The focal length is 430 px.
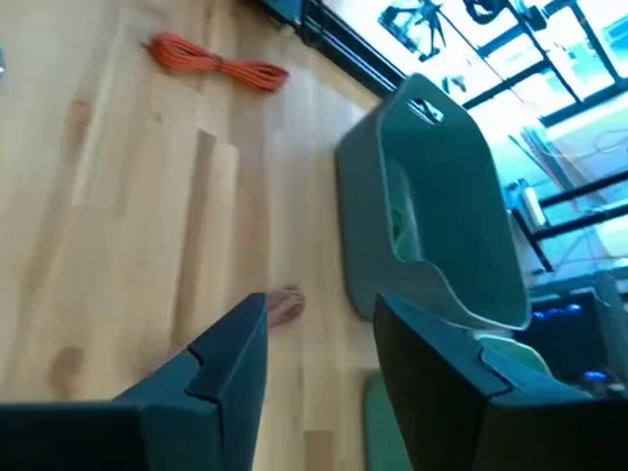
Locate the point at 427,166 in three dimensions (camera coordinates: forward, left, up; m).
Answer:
(0.593, -0.155, 0.095)

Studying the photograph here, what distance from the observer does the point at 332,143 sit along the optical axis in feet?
1.710

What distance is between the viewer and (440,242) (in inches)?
22.28

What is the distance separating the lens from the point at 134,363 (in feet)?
0.886

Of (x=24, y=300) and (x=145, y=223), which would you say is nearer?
(x=24, y=300)

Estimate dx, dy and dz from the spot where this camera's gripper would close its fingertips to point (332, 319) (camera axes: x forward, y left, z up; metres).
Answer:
(0.310, -0.014, -0.065)

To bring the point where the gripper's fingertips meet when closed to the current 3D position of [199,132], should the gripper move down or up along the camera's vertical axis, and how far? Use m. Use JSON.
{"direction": "up", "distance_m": 0.111}

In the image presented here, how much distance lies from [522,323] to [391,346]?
40.3cm

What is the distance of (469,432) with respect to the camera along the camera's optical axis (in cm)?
6.4

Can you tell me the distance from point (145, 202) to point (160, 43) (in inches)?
5.82

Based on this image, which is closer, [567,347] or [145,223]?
[145,223]

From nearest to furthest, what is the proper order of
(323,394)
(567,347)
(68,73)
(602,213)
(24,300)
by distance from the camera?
(24,300) < (68,73) < (323,394) < (567,347) < (602,213)

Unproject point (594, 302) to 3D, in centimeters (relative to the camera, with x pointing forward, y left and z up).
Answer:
(257.1, -164.1, -39.6)

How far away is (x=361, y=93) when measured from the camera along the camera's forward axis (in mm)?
613

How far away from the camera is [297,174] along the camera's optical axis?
45.3cm

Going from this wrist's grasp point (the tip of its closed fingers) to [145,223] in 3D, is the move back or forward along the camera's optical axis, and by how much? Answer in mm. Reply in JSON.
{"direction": "forward", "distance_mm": 199}

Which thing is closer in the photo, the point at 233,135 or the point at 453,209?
the point at 233,135

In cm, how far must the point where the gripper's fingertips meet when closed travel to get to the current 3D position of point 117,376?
21.1

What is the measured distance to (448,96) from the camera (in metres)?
0.510

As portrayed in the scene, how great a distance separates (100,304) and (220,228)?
11.9 centimetres

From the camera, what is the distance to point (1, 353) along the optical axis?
22.1 cm

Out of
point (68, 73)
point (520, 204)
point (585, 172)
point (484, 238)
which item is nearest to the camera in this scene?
point (68, 73)

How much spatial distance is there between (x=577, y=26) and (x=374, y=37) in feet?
15.035

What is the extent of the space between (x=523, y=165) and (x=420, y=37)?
1.698 metres

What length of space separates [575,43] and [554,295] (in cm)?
284.4

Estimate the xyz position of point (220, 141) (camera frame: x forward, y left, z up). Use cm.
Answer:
(38.9, 8.8, 8.7)

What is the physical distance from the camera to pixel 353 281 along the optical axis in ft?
1.436
